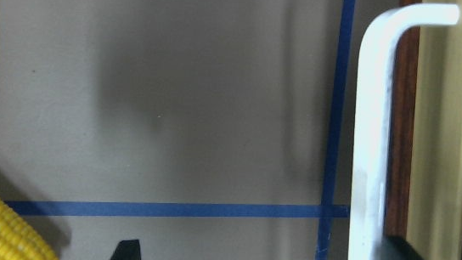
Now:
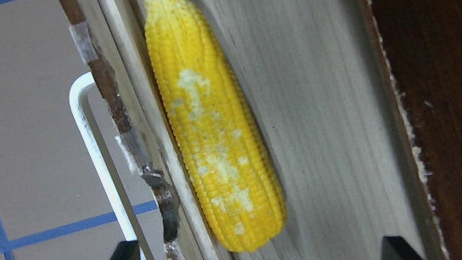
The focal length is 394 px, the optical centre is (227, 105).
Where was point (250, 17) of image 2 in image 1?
out of view
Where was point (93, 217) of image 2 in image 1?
[141, 202]
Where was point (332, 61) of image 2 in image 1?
out of view
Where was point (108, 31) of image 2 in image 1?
out of view
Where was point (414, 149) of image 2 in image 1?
out of view
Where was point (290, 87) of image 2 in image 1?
out of view
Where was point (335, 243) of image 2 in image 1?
out of view
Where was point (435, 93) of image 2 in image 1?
out of view
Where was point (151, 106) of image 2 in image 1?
out of view
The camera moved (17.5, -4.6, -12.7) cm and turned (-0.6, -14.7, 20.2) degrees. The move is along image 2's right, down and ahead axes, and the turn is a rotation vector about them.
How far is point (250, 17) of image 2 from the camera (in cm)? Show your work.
Same point in image 1: out of view, so can't triangulate
Estimated depth ≈ 26.8 cm
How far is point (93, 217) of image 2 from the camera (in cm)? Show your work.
Same point in image 1: (141, 202)
Lens distortion: small
Without the rotation = (141, 202) rotated by (0.6, 14.7, -20.2) degrees = (279, 202)
Shift in x = 279 - 93 = 186 px
Pixels from centre = 279 - 227 = 52 px
Depth = (focal length · move right - pixels from centre · move ahead) / shift = (394 · 17.5 - 52 · (-12.7)) / 186 = (6895 - (-660.4)) / 186 = 7555.4 / 186 = 40.6 cm
